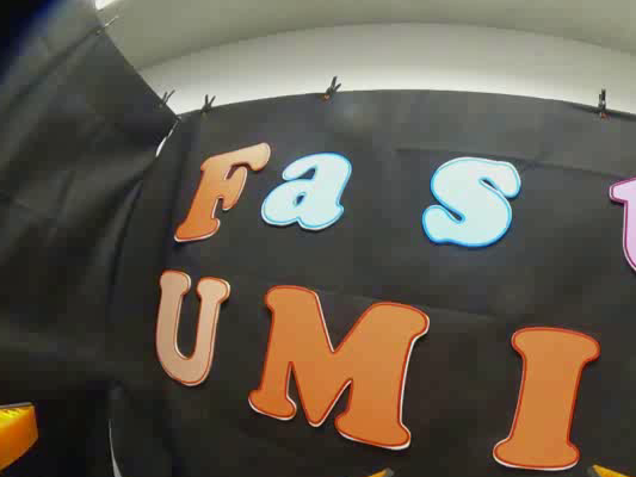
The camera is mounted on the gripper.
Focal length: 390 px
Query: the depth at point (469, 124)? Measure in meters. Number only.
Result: 0.846
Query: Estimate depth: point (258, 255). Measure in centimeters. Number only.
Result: 88.8
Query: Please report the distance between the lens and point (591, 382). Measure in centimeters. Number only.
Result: 49.0
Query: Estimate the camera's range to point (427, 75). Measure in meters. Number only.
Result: 1.785
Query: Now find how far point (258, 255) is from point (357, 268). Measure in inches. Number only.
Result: 9.9
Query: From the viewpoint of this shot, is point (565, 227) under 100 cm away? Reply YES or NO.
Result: YES
